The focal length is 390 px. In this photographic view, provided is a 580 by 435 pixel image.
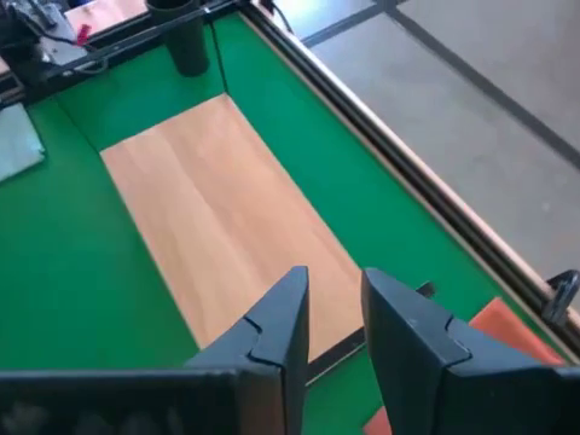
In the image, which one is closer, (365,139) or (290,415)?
(290,415)

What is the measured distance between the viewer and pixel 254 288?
0.46m

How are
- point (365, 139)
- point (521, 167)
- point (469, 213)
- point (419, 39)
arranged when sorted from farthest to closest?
1. point (419, 39)
2. point (521, 167)
3. point (365, 139)
4. point (469, 213)

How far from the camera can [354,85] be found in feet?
5.97

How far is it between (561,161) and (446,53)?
74.8cm

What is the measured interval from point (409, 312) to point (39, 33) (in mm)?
725

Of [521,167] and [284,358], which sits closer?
[284,358]

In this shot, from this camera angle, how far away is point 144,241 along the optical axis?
1.607ft

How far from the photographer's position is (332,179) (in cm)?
57.2

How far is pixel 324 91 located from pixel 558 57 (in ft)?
6.14

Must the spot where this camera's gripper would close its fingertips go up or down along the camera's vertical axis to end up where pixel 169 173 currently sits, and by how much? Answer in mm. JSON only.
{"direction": "up", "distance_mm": 77}

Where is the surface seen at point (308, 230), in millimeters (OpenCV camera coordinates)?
(24, 16, 487)

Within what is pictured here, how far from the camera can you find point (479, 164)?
1.60 metres

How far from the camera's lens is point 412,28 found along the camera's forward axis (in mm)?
1993

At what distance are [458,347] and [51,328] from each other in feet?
1.78

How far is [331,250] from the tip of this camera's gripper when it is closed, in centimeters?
36.6

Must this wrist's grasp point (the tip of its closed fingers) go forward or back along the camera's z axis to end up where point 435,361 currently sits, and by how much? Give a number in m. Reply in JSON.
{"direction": "back", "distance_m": 0.047}

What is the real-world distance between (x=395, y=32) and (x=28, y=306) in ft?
6.63

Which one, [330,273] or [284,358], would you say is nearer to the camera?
[284,358]

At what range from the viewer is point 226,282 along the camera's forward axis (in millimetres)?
460

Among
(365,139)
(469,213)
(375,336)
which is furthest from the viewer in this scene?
(365,139)

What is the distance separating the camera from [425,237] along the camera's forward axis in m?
0.53

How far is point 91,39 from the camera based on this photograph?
70.7cm

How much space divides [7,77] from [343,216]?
0.59 metres

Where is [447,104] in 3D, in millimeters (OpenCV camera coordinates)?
(718, -514, 1753)

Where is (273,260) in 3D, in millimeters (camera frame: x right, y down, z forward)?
(-19, 51, 470)

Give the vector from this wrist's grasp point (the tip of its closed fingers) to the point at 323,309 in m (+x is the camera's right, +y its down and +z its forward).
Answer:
(0.022, 0.085, 0.332)
